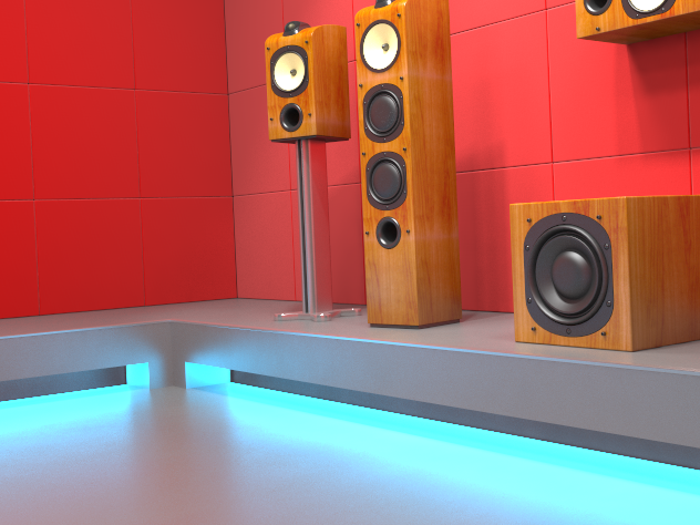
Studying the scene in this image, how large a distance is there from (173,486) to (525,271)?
3.37 ft

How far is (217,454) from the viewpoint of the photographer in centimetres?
252

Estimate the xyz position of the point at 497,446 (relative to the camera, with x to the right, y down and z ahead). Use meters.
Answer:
(0.37, 0.46, 2.49)

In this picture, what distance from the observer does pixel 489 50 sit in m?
3.42

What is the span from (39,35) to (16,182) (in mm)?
647

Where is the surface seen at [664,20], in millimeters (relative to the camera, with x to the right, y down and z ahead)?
(835, -645, 2635)

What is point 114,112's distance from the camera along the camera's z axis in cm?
441

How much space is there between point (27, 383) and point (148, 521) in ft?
5.88

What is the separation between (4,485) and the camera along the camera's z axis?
228cm

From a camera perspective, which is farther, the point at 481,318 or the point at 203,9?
the point at 203,9

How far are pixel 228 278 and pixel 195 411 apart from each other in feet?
5.54

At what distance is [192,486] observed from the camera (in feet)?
7.23

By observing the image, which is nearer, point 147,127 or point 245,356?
point 245,356

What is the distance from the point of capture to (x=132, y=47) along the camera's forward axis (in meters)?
4.47

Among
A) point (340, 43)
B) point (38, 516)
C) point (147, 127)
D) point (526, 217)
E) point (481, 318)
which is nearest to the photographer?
point (38, 516)

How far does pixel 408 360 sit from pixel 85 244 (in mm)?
2174

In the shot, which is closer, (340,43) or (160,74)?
(340,43)

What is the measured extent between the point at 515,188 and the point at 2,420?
1854mm

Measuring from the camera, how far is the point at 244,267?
4.75 metres

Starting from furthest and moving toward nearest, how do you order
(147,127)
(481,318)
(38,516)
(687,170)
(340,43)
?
1. (147,127)
2. (340,43)
3. (481,318)
4. (687,170)
5. (38,516)

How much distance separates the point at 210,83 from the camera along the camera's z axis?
4722mm

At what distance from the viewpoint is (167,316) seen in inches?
153

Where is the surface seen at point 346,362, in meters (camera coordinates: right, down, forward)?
(-0.01, 0.29, 2.86)
